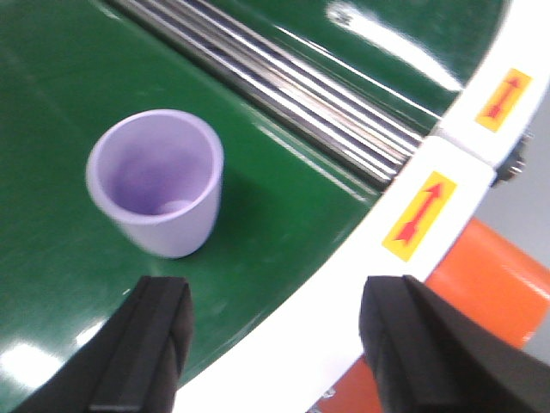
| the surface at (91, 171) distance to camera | 0.258 m |
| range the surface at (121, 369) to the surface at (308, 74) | 0.394 m |
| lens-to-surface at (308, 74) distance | 0.436 m |
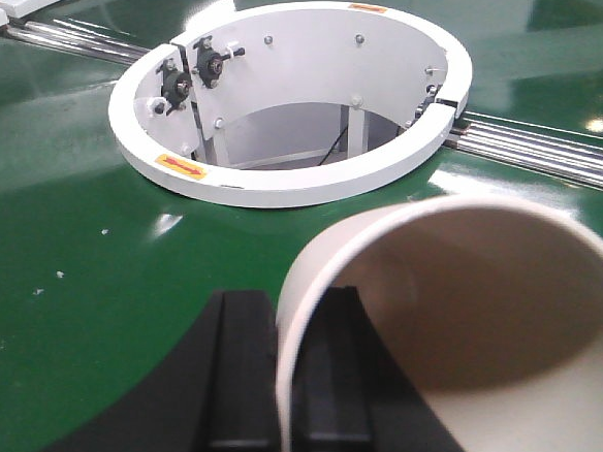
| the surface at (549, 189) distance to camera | 0.680 m |
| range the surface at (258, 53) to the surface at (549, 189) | 0.687 m |
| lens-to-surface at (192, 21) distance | 1.156 m |
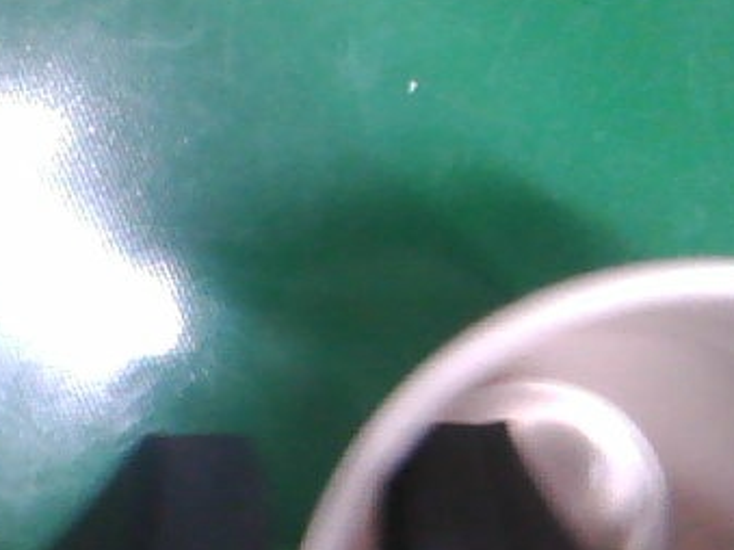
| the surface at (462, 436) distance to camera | 0.107 m |
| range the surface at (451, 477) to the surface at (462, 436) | 0.008 m |
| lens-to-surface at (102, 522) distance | 0.090 m |
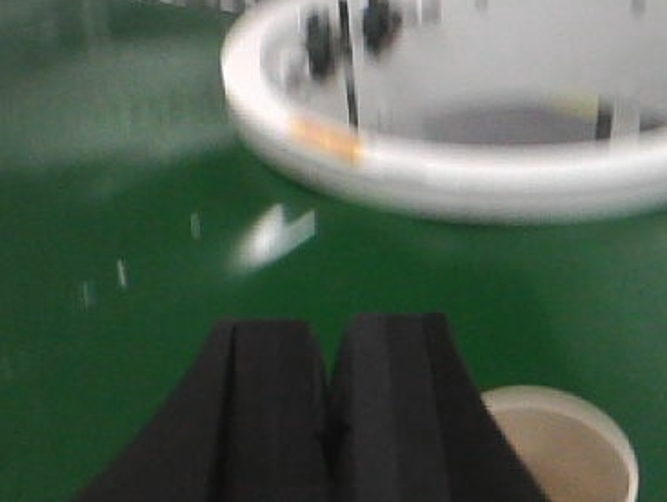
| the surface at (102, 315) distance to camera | 0.635 m |
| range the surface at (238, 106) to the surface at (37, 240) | 0.213 m |
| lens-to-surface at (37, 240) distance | 0.716 m |
